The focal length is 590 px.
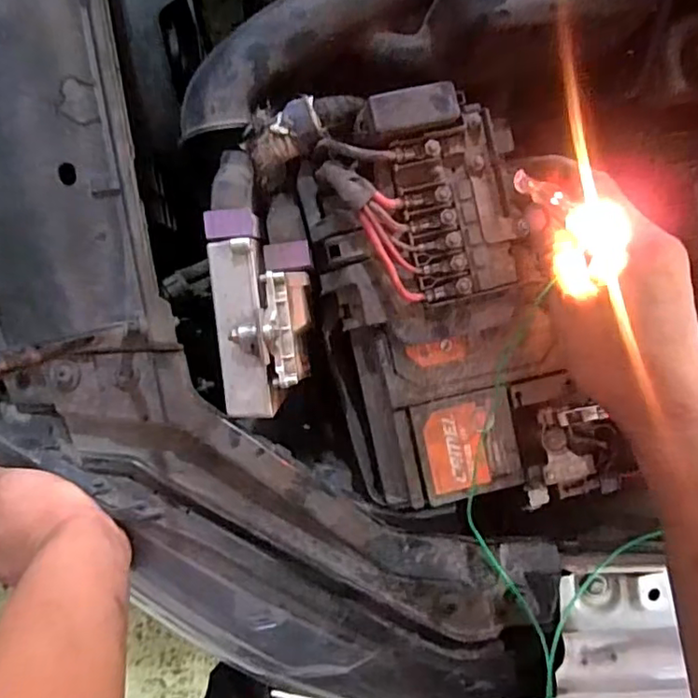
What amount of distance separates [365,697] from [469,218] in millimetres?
361

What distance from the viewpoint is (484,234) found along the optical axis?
40.4 cm

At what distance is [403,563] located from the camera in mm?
442

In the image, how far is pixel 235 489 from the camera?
45.3cm

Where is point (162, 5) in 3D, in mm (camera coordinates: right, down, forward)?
(-166, -306, 510)

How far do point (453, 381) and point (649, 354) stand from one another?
0.165m

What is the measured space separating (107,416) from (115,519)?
74 millimetres

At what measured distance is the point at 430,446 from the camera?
426 millimetres

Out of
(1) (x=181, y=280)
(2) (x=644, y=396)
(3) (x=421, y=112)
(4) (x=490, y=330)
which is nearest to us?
(2) (x=644, y=396)

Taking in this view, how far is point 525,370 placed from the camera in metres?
0.427

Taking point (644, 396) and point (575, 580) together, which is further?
point (575, 580)

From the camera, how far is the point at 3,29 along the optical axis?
39.9cm

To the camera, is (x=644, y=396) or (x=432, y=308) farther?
(x=432, y=308)

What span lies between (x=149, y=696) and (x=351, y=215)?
115.2 cm

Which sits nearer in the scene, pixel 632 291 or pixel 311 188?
pixel 632 291

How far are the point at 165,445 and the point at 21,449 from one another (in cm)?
10.4

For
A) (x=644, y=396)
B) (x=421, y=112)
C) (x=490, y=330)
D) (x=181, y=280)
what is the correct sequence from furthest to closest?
(x=181, y=280)
(x=490, y=330)
(x=421, y=112)
(x=644, y=396)

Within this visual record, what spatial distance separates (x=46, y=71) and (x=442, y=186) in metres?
0.283

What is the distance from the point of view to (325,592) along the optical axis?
17.62 inches

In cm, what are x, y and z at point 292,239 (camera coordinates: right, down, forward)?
(-4.1, -8.1, 43.1)

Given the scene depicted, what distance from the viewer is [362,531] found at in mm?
439

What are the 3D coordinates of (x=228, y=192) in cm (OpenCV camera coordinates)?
(-8.5, -11.2, 41.4)

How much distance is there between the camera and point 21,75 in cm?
40.2
